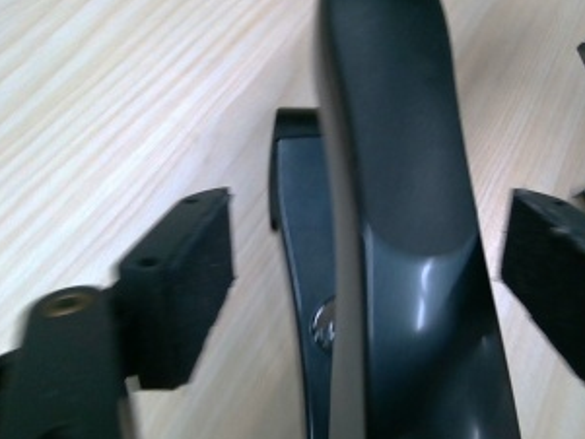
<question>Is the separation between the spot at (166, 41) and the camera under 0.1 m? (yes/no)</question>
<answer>no</answer>
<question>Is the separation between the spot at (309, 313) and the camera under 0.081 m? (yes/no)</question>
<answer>no</answer>
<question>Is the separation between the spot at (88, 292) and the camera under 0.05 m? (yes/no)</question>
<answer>no</answer>
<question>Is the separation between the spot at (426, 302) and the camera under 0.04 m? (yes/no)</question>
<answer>no</answer>
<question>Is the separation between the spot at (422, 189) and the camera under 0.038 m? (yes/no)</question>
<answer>no</answer>
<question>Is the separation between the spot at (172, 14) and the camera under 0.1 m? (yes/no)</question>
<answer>no</answer>
